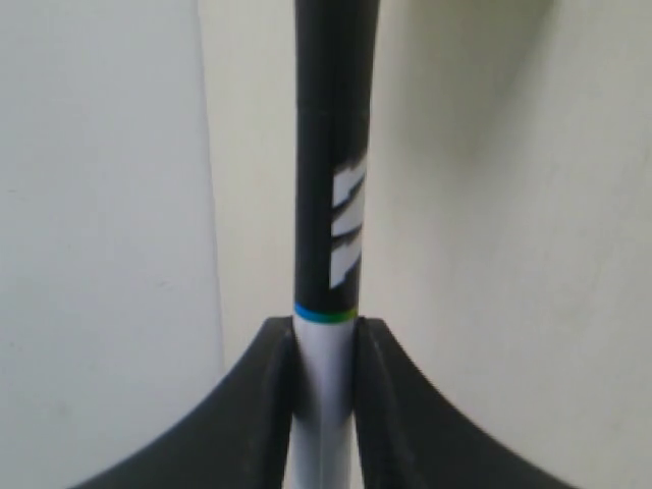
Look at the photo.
[INFO] nearest to cam (the spot at pixel [139, 220]|the spot at pixel [303, 396]): the spot at pixel [303, 396]
[INFO] the spot at pixel [131, 49] to the spot at pixel [395, 463] depth separation: 24.9 cm
[INFO] the spot at pixel [389, 96] z distance from camera: 18.9 cm
